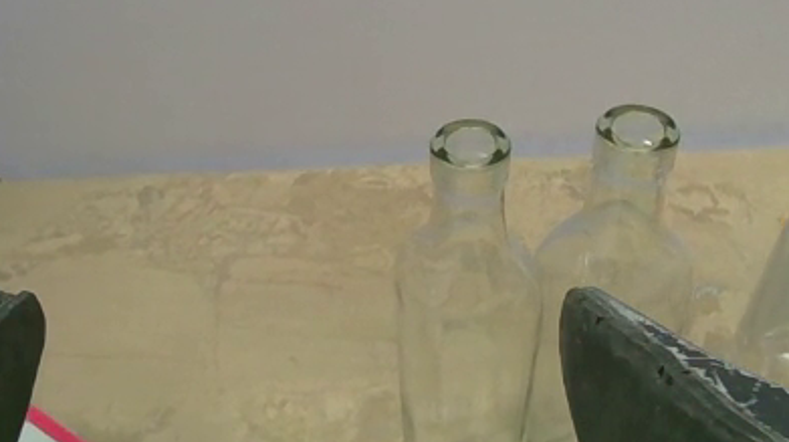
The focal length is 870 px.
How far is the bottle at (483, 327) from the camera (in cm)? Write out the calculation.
Actual size: about 5.7 cm
Opposite edges: (400, 331), (533, 325)
Apparent size = sqrt((533 - 400)^2 + (331 - 325)^2) = 133 px
Distance from the camera = focal length * actual size / apparent size = 870 * 5.7 / 133 = 37.3 cm
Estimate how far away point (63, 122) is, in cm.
69.6
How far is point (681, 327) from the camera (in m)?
0.370
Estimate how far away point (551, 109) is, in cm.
66.8
